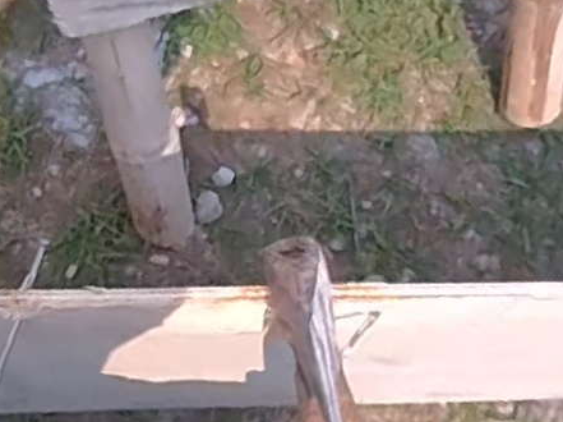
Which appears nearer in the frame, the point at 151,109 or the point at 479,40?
the point at 151,109

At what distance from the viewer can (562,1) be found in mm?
644

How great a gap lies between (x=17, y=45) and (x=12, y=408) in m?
0.35

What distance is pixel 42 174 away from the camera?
2.370 ft

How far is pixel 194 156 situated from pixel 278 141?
8.1 centimetres

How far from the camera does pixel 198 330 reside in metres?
0.49

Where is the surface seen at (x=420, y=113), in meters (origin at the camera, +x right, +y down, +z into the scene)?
(0.132, -0.093, 0.755)

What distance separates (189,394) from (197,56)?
32.3cm

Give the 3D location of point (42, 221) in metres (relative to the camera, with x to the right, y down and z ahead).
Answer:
(-0.211, 0.009, 0.711)

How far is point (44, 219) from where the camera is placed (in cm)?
71.2

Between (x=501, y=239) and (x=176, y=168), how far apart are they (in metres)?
0.30

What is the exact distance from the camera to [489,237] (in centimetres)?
72.6

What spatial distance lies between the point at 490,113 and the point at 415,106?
0.07 meters

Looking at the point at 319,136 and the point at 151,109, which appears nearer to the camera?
the point at 151,109

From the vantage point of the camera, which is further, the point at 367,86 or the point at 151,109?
the point at 367,86

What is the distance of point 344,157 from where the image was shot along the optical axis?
2.437 feet

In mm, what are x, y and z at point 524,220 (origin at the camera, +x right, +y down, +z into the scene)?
(221, 8, 730)

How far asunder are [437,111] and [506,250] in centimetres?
14.4

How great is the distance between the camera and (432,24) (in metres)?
0.77

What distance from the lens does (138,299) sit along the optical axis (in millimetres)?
356

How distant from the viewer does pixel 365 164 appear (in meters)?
0.74
